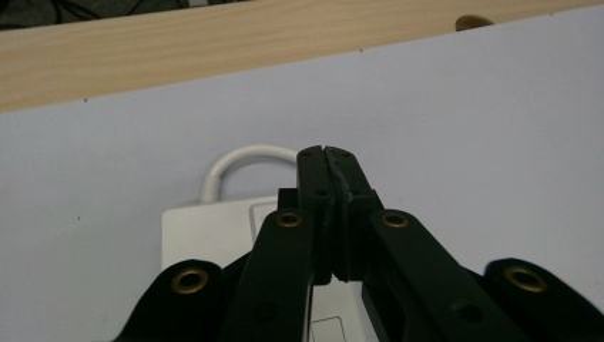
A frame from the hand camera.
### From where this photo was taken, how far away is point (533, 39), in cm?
27.8 cm

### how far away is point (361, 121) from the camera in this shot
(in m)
0.217 m

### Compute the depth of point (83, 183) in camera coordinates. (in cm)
17.6 cm

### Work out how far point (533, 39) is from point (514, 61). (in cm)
4.2 cm

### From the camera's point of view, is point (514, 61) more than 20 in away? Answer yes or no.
no

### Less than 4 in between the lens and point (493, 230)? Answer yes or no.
no

